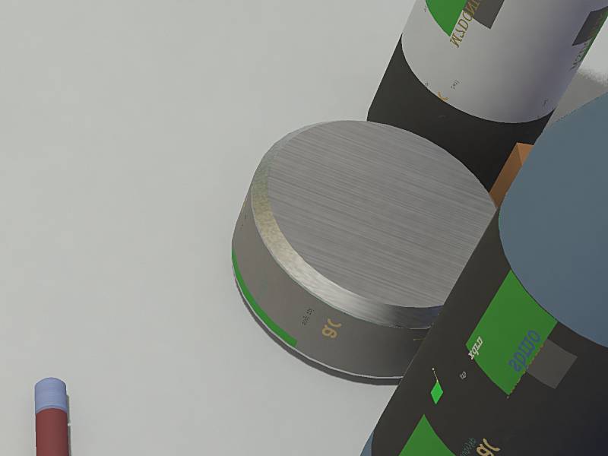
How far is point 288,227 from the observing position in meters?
0.432

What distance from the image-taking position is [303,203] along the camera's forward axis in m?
0.441

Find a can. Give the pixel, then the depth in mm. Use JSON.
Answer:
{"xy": [356, 242], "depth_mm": 436}

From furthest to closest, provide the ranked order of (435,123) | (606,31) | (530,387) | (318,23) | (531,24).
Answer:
(606,31) → (318,23) → (435,123) → (531,24) → (530,387)

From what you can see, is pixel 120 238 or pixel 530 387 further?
pixel 120 238

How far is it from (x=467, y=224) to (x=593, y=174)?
143 mm

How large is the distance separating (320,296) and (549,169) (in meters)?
0.117

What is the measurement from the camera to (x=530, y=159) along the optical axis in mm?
331

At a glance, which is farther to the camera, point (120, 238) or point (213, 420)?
point (120, 238)

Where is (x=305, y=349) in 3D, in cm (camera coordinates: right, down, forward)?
(0.0, 3.7, 44.0)

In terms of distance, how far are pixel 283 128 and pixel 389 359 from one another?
111 millimetres

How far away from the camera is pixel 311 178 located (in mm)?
449

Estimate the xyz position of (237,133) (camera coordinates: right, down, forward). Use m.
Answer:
(-0.023, -0.033, 0.504)

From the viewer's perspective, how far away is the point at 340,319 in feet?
1.396

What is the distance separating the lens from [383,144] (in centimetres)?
46.8

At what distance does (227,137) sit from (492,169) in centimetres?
9.3

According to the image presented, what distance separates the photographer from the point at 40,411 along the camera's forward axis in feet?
1.309

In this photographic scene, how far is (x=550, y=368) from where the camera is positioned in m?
0.336
